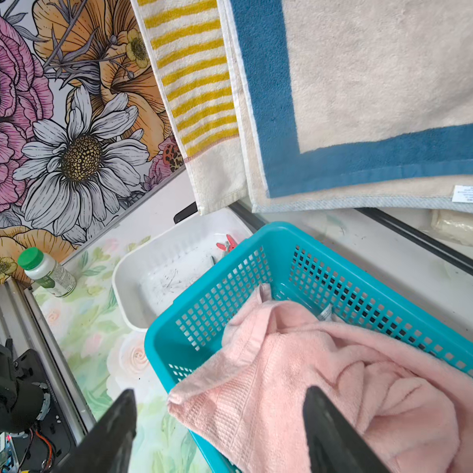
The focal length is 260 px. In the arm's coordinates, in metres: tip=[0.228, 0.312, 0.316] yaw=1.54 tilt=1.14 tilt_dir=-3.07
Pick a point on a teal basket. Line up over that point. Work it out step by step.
Teal basket: at (280, 257)
Where the gripper would land: (268, 447)
Offset right in the image ≈ 0.041 m
Offset up in the image ≈ 0.226 m
Image right, in the arm's axes = (cos(yaw), sin(yaw)) = (cos(1.54), sin(1.54)) = (0.031, 1.000)
Image up, in the arm's axes = (-sin(yaw), cos(yaw)) = (-1.000, 0.031)
Move = offset right × image right + offset up × image up = 0.041 × (0.031, 1.000) + 0.226 × (-1.000, 0.031) = (-0.225, 0.048) m
Target = tip + move = (0.228, 0.312) + (-0.225, 0.048) = (0.003, 0.360) m
Distance to move = √((-0.225)² + 0.048²) = 0.230 m
Lined up to begin with (within 0.02 m)? 0.230 ≥ 0.02, so no
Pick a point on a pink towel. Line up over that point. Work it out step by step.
Pink towel: at (424, 416)
Where the gripper would land: (268, 447)
Offset right in the image ≈ 0.154 m
Offset up in the image ≈ 0.022 m
Image right, in the arm's axes = (cos(yaw), sin(yaw)) = (cos(1.54), sin(1.54)) = (0.031, 1.000)
Image up, in the arm's axes = (-sin(yaw), cos(yaw)) = (-1.000, 0.031)
Move = offset right × image right + offset up × image up = 0.154 × (0.031, 1.000) + 0.022 × (-1.000, 0.031) = (-0.017, 0.155) m
Target = tip + move = (0.228, 0.312) + (-0.017, 0.155) = (0.211, 0.467) m
Distance to move = √((-0.017)² + 0.155²) = 0.156 m
Lined up to begin with (within 0.02 m)? 0.156 ≥ 0.02, so no
